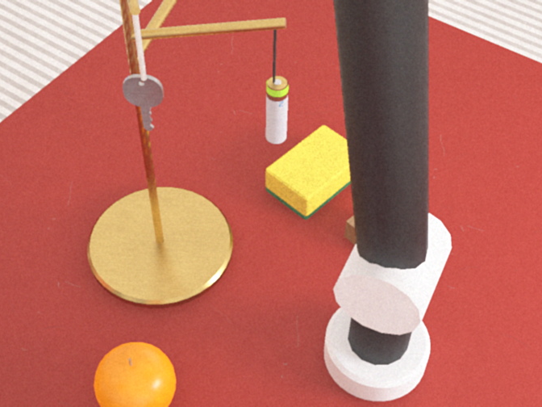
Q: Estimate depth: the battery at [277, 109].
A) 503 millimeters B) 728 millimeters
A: B
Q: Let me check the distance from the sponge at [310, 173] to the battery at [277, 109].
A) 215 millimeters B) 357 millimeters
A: A
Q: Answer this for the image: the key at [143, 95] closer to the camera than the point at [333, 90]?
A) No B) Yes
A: B
